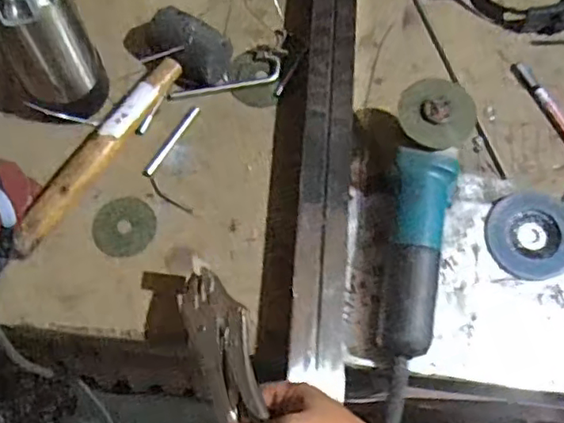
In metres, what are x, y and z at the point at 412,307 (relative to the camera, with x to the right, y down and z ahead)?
(0.125, 0.092, 0.592)

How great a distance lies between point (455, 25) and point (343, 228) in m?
0.300

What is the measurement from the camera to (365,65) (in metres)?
0.748

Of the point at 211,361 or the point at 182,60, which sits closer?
the point at 211,361

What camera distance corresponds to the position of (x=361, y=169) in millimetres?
693

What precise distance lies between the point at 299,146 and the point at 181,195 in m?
0.144

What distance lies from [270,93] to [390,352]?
331 mm

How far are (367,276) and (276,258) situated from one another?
101mm

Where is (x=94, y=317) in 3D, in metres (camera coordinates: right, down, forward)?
(-0.198, 0.112, 0.638)

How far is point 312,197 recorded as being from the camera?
64.4cm

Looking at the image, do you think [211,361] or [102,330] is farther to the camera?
[102,330]

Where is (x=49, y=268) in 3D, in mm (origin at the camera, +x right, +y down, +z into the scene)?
(-252, 62, 654)

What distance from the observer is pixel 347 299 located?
2.118 feet

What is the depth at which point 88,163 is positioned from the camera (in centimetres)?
66.7

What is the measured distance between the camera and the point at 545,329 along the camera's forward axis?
650 mm

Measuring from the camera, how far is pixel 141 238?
0.670 meters

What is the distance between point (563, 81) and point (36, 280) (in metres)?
0.641

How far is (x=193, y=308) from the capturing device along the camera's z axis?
0.573m

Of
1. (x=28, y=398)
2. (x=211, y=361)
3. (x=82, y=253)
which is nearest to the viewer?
(x=211, y=361)

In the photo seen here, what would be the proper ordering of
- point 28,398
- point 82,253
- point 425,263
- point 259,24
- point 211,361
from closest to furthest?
point 211,361 → point 425,263 → point 82,253 → point 259,24 → point 28,398

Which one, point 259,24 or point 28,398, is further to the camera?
point 28,398

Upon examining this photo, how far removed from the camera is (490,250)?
2.196 ft

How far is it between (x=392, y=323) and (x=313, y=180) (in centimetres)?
16.9
